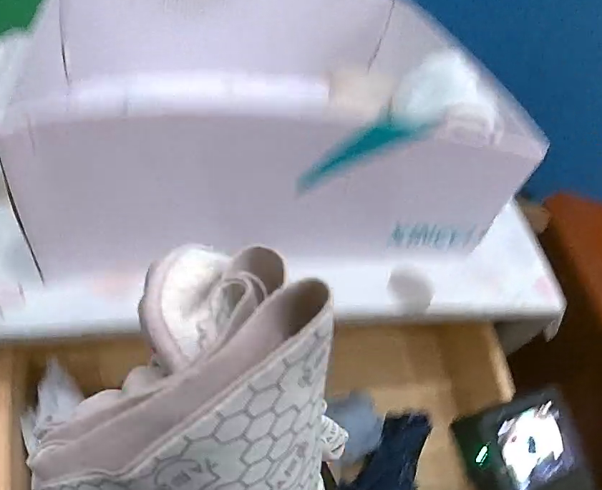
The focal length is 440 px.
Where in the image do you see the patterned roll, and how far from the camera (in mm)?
(224,483), 59 mm

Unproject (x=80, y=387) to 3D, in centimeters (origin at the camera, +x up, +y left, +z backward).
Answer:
(-11.4, 18.4, -32.0)

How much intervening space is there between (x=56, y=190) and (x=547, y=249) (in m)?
0.444

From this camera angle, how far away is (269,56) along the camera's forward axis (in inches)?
15.61

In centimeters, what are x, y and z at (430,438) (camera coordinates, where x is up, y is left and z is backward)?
(-17.3, -12.9, -37.5)

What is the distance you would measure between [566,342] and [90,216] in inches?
17.68

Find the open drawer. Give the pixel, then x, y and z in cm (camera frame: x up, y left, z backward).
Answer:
(9,433), at (-11.6, 19.0, -22.2)

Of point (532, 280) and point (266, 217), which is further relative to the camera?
point (532, 280)

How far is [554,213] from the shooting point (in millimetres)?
405

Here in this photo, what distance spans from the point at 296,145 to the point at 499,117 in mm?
162

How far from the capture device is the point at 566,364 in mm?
402

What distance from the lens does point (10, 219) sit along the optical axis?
0.798 ft

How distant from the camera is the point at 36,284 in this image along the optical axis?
0.220 meters

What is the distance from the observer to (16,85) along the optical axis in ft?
0.546

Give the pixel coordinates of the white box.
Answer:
[267,146]

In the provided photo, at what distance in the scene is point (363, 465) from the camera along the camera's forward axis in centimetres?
31.3

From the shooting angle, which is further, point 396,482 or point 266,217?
point 396,482

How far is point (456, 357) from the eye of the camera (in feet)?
1.352

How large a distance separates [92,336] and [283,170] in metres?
0.135
